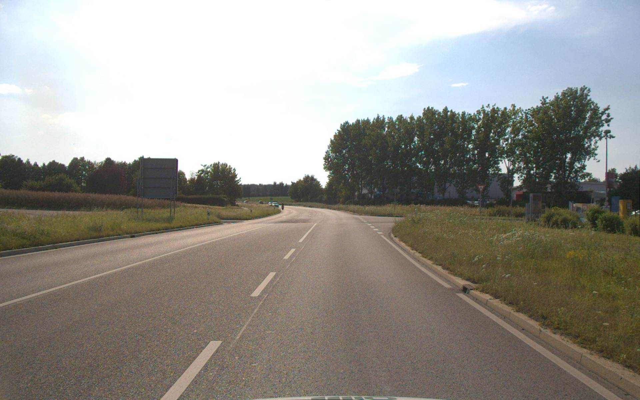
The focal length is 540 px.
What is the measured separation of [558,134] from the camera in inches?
2969

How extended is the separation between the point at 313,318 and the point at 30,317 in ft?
12.2

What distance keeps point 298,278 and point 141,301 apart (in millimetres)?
3555

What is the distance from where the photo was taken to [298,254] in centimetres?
1601

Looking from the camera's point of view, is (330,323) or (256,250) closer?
(330,323)

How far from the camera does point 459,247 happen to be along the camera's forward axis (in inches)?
597

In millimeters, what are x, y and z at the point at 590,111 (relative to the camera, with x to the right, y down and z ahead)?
(38303, -11708, 77731)

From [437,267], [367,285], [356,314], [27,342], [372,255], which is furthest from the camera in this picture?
[372,255]

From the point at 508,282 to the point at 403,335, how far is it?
2989mm

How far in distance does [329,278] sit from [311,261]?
312 centimetres

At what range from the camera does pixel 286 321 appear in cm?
699

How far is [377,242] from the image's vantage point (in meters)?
20.9

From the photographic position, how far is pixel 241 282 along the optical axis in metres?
10.3

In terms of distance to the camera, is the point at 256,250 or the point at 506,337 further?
the point at 256,250

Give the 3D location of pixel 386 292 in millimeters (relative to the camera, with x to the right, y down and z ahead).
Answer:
(1066, 1583, 9367)

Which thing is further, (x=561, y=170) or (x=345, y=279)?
(x=561, y=170)

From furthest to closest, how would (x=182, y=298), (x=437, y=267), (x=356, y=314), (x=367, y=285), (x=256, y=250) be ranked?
(x=256, y=250)
(x=437, y=267)
(x=367, y=285)
(x=182, y=298)
(x=356, y=314)

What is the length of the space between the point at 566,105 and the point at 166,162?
198 ft

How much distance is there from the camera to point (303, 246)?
62.2 ft

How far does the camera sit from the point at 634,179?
67769 mm

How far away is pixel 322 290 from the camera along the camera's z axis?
950cm

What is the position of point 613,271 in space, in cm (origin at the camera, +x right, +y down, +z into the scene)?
(512, 127, 956)

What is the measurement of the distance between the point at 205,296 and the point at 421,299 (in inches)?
139
